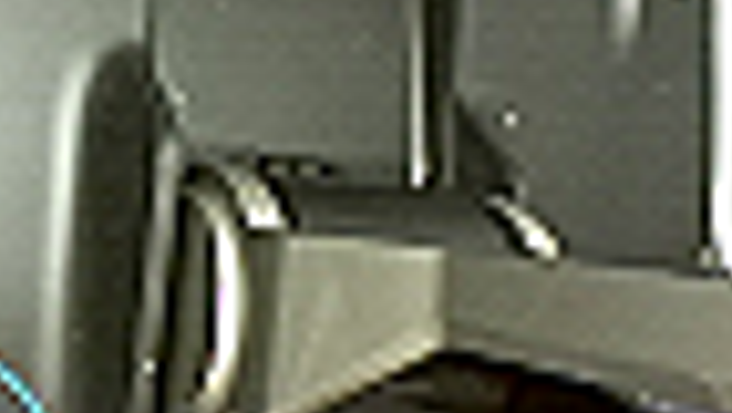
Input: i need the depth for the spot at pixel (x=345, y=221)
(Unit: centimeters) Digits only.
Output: 38.6
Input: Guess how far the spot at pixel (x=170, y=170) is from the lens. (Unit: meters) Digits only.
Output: 0.394
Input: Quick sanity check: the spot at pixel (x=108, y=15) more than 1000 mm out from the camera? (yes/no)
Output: no
